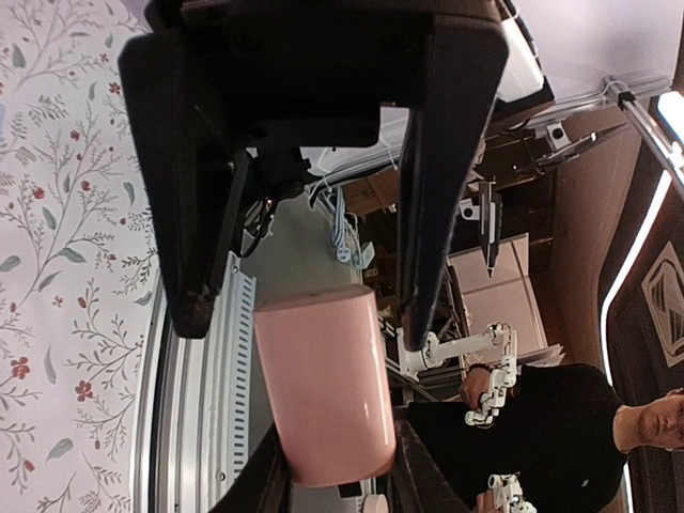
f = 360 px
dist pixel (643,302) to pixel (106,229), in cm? 413.1 cm
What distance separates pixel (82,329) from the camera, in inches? 10.5 in
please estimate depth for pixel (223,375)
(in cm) 41.6 cm
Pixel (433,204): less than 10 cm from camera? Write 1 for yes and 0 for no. 1
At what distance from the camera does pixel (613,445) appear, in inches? 29.3 in
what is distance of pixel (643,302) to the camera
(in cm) 275.0 cm
